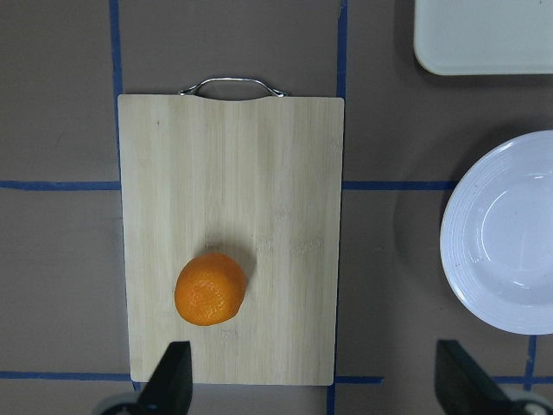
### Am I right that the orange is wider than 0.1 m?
no

